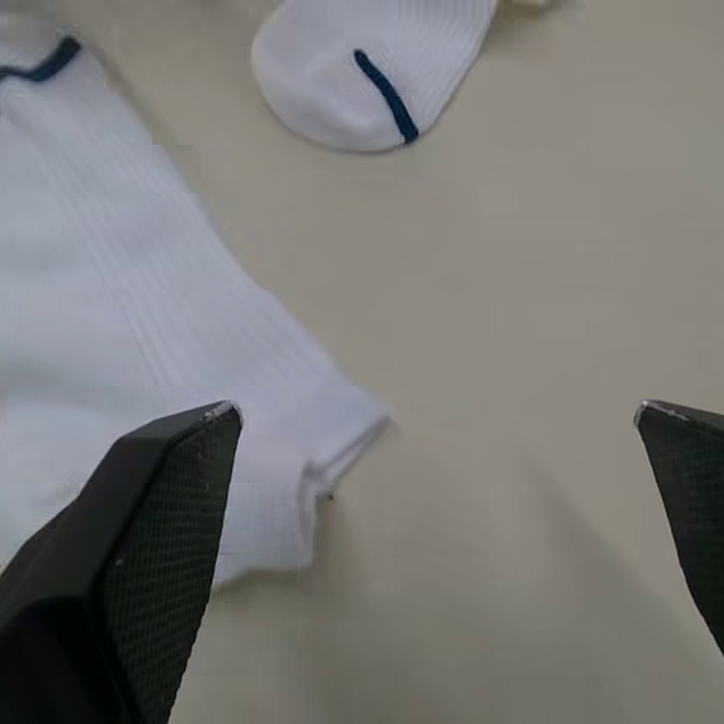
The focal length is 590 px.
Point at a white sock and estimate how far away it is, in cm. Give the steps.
Position in the image: (358, 74)
Edge pixels: (255, 75), (463, 75)
Apparent size = 463 - 255 = 208 px
True size ≈ 8.4 cm
Distance from the camera = focal length · true size / apparent size = 590 · 8.4 / 208 = 23.8 cm
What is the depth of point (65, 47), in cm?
21.6
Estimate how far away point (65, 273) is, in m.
0.172
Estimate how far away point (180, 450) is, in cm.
7.7
